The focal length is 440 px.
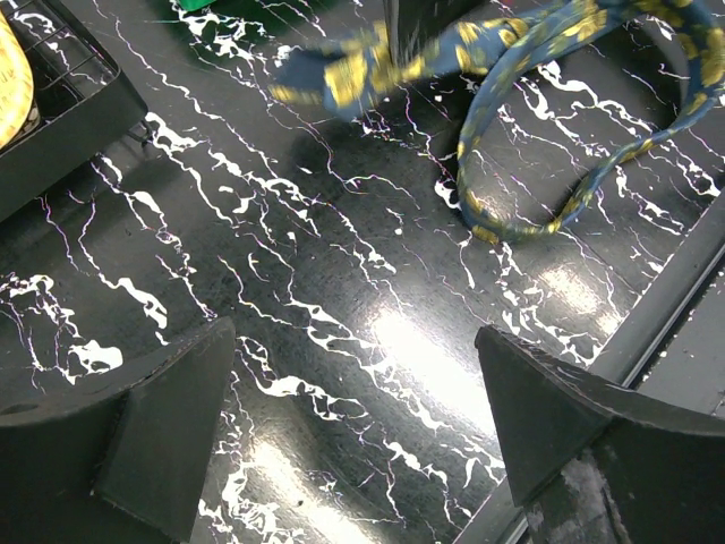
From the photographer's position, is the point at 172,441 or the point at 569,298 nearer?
the point at 172,441

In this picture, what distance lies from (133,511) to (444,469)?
301 millimetres

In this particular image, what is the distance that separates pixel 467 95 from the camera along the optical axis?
0.414 m

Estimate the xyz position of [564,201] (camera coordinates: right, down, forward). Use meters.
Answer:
(0.184, -0.069, 0.402)

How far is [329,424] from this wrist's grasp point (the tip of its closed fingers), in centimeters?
21.6

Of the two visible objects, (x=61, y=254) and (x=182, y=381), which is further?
(x=61, y=254)

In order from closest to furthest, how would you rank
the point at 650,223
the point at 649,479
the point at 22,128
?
1. the point at 649,479
2. the point at 22,128
3. the point at 650,223

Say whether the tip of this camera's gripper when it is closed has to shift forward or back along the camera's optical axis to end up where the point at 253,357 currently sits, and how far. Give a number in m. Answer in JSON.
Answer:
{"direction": "forward", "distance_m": 0.196}

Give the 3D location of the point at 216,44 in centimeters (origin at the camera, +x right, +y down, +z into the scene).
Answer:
(-13.4, -21.1, 39.8)

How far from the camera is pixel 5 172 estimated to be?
0.297 m

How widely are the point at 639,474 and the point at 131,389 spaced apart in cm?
8.9

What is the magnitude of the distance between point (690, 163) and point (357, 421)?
400 mm

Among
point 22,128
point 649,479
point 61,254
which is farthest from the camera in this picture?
point 61,254

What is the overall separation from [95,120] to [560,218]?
0.385m

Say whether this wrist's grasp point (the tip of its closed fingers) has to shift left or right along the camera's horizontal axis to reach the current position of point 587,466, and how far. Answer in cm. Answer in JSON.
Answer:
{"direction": "right", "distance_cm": 4.3}

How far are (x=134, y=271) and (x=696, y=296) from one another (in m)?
0.488

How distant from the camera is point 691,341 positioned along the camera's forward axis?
0.385m

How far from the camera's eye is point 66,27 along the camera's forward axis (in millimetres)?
387

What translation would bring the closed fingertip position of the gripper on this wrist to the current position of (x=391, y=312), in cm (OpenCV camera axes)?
(2.4, 1.0, 21.5)

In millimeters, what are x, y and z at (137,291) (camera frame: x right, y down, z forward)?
(-179, 12, 347)

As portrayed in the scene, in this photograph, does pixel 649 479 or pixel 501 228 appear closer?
pixel 649 479

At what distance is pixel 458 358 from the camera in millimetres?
362

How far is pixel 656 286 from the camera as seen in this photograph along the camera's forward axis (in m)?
0.395

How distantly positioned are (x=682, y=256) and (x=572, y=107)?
174mm

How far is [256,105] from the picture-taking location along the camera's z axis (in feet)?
1.279

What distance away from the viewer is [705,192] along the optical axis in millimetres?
420

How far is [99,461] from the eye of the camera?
0.071m
